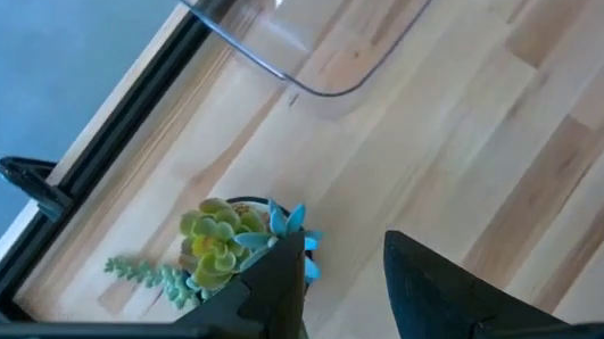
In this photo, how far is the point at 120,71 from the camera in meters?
1.349

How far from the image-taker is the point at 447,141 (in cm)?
33.6

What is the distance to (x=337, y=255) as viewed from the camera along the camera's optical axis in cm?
33.3

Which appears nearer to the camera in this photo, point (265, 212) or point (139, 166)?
point (265, 212)

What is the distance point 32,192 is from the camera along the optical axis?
33.6cm

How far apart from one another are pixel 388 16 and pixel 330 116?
0.113 metres

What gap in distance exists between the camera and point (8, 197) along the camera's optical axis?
133.4 cm

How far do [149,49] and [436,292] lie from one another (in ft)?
1.244

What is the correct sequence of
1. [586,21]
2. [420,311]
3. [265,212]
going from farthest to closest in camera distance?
[586,21] → [265,212] → [420,311]

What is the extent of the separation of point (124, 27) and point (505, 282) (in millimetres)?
1469

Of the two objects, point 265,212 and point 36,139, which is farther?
point 36,139

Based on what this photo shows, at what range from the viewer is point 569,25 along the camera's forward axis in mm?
337

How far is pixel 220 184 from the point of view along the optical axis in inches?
13.89

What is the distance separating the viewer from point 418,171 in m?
0.335

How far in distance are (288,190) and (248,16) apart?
6.98 inches

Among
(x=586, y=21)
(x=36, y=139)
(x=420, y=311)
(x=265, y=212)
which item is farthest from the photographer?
(x=36, y=139)

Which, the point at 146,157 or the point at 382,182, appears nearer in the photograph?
the point at 382,182

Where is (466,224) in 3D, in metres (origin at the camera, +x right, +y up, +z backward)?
(0.149, -0.050, -0.324)

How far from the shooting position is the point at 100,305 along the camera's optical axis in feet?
1.145

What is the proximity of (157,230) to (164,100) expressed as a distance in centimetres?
12.7

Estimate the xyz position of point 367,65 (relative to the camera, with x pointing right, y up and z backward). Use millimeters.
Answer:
(63, 99, -353)

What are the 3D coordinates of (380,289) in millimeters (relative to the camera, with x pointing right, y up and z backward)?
(71, -108, -325)

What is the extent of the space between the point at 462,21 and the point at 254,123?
0.724 feet
